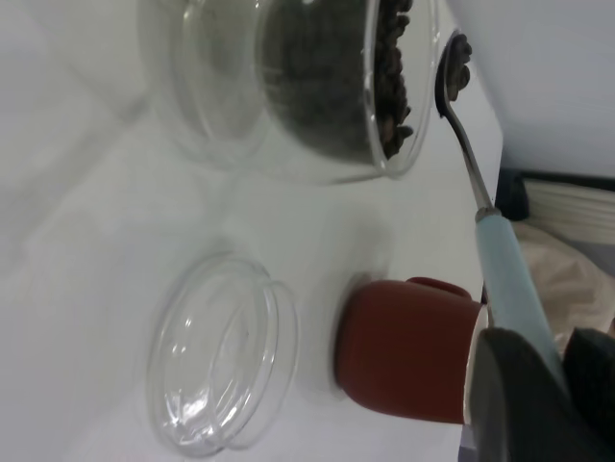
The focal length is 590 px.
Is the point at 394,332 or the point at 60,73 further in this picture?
the point at 394,332

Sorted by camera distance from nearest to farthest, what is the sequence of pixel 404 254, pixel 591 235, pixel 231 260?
pixel 231 260
pixel 404 254
pixel 591 235

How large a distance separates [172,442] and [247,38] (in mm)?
178

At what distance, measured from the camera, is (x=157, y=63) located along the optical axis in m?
0.212

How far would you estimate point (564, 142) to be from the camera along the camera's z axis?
100.7 cm

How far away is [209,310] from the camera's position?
0.855 ft

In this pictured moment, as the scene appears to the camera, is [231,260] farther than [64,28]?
Yes

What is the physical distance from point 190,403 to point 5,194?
0.130 meters

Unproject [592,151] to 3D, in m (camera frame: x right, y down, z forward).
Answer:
(0.487, -0.151, 1.042)

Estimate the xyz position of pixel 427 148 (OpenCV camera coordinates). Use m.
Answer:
(0.109, -0.086, 0.569)

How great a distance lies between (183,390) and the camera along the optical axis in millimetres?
252

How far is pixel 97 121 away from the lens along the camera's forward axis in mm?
191

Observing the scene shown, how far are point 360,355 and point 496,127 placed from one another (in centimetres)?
65.2

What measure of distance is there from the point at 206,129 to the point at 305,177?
97 millimetres

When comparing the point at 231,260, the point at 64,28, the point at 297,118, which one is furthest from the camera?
the point at 231,260

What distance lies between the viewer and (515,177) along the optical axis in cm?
132.1

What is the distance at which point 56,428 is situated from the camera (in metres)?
0.192

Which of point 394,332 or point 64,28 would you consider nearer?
point 64,28

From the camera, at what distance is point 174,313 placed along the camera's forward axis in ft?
0.785

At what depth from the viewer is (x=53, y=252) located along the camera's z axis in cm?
18.1

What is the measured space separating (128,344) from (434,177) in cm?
44.7

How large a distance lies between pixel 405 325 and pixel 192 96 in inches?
8.70

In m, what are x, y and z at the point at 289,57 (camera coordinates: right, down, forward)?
(-0.009, -0.066, 0.215)
